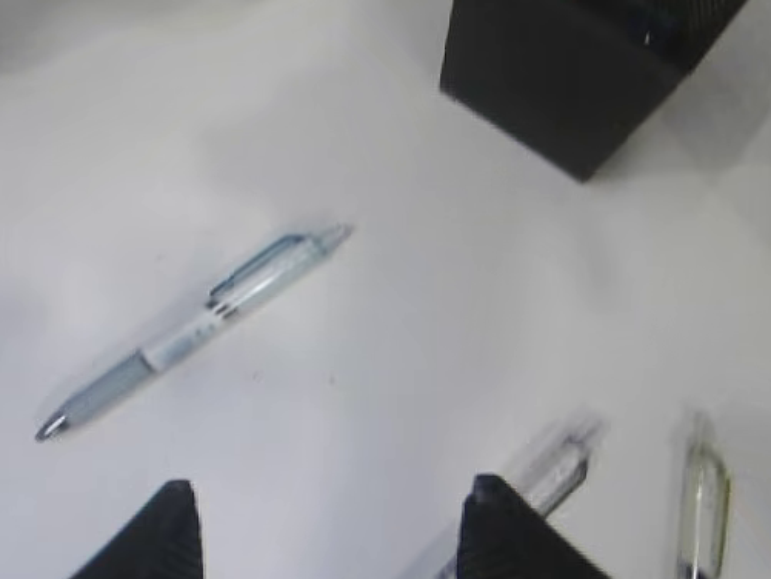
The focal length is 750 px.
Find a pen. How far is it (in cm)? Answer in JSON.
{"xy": [293, 254], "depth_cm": 30.4}
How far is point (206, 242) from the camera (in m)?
0.311
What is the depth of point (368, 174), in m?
0.307
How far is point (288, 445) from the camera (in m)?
0.302
